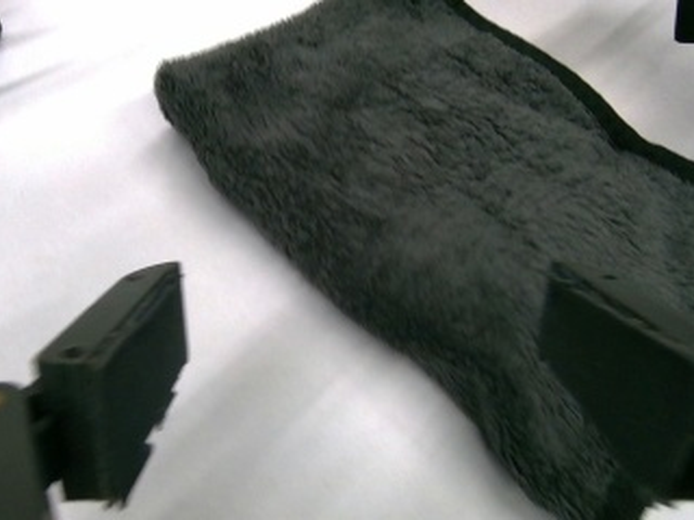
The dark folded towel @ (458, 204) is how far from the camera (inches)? Estimated at 6.5in.
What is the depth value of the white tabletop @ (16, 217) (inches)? Maybe 5.9in.
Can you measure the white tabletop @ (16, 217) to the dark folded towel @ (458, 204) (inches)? Somewhere around 5.9in.
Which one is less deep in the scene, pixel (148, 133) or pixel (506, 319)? Pixel (506, 319) is closer.
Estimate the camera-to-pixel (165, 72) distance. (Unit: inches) I'd estimate 6.4in.
